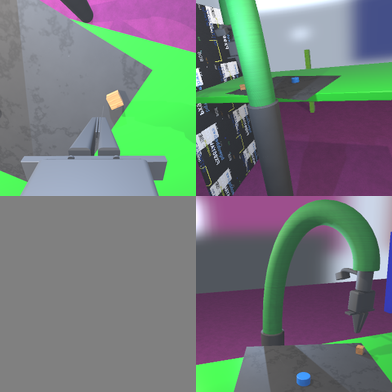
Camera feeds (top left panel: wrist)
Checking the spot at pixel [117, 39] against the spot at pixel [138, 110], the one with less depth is the spot at pixel [117, 39].
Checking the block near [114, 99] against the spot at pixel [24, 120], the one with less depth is the block near [114, 99].
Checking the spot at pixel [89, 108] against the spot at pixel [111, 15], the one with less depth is the spot at pixel [89, 108].
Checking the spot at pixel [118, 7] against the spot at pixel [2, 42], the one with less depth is the spot at pixel [2, 42].
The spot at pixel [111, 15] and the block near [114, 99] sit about 81.1 cm from each other.
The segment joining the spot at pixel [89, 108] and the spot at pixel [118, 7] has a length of 82.0 cm.
